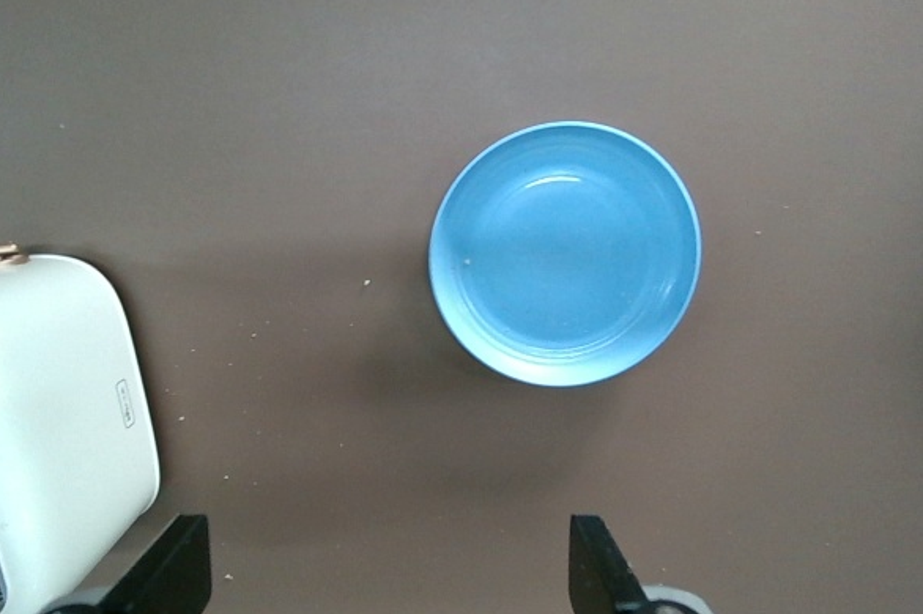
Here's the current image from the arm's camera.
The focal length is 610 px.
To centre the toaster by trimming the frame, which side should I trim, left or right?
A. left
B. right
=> B.
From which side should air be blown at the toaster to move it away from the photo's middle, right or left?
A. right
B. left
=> A.
